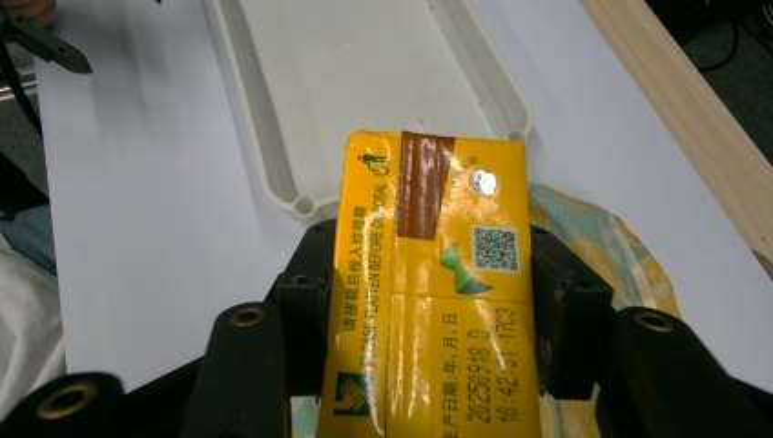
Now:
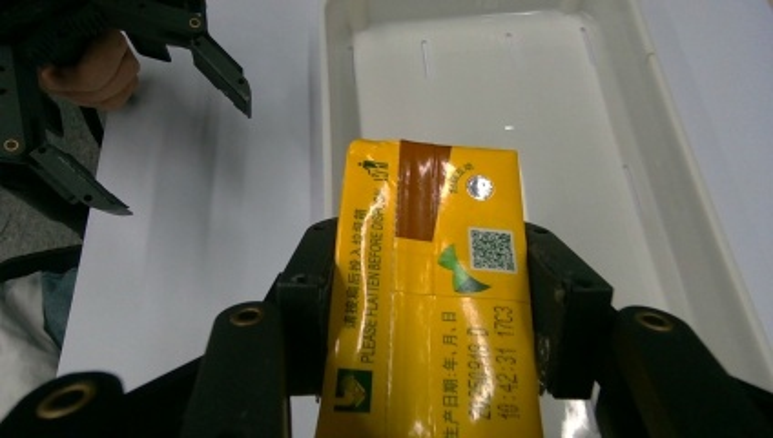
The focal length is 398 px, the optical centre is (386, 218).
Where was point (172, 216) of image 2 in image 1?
[113, 101]
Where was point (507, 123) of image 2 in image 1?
out of view
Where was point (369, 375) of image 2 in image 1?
moved
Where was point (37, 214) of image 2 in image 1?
out of view
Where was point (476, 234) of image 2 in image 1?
moved
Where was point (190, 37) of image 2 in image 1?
moved
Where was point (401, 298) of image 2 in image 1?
moved
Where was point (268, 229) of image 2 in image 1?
[193, 93]
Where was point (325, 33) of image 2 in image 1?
out of view
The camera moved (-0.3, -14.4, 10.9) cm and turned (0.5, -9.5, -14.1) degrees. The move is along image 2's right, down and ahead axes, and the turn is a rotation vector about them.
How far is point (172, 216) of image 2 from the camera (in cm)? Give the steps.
In image 1: (113, 101)
Lens distortion: small
Without the rotation = (113, 101) rotated by (-0.5, 9.5, 14.1) degrees = (233, 65)
Disparity in y = 65 − 216 = -151 px
Pixels from centre = 65 − 218 = -153 px
Depth = (focal length × move down − pixels from centre × move ahead) / disparity = (398 × (-14.4) − (-153) × 10.9) / (-151) = (-5731.2 − (-1667.7)) / (-151) = -4063.5 / (-151) = 26.9 cm
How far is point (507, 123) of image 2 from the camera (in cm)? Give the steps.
In image 1: out of view, so can't triangulate
Depth by eye ≈ 27.6 cm
